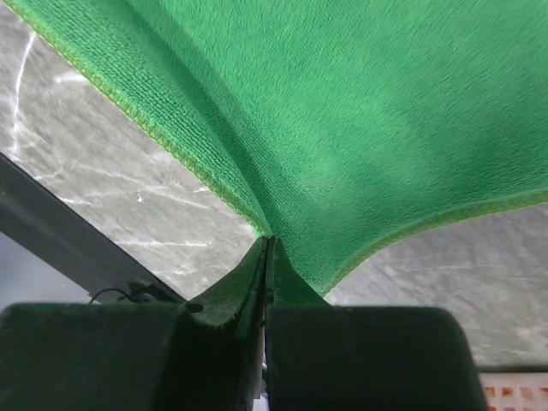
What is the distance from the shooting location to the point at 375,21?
0.369 ft

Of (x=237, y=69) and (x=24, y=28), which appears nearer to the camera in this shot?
(x=237, y=69)

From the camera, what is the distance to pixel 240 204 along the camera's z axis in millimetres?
158

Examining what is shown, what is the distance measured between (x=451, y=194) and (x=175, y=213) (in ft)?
0.548

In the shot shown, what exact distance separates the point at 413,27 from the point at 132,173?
6.90 inches

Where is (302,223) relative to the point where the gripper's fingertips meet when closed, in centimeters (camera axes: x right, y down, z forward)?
(1.6, -0.9, 1.6)

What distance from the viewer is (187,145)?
0.146m

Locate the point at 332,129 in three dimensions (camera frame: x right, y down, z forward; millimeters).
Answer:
(22, -31, 141)

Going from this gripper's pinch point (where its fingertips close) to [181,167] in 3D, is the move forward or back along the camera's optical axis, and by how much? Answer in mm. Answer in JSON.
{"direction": "forward", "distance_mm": 46}

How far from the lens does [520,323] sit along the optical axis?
0.202m

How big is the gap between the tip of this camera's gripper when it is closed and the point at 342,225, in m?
0.039

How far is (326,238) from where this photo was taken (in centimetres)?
16.7

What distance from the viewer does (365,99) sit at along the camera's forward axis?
130 mm

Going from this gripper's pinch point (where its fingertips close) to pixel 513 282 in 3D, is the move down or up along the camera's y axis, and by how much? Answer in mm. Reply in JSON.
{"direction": "down", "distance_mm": 24}

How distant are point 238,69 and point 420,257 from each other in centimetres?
13.8

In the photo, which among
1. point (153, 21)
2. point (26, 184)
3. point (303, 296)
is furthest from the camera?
point (26, 184)

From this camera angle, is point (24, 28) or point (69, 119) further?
point (69, 119)

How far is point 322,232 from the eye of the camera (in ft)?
0.547

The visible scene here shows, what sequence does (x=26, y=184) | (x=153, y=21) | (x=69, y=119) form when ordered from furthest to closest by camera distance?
(x=26, y=184) > (x=69, y=119) > (x=153, y=21)

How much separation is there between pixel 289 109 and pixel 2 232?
1.088ft

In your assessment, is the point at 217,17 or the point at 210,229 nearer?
the point at 217,17

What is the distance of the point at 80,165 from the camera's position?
22.2 centimetres

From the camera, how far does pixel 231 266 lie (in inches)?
9.87

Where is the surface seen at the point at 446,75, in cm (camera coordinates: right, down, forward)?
(5.8, -4.5, 11.7)

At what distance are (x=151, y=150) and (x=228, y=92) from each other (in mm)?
75

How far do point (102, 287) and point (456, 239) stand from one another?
32.9 cm

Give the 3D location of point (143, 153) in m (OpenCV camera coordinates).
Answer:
(-0.081, -0.029, 0.197)
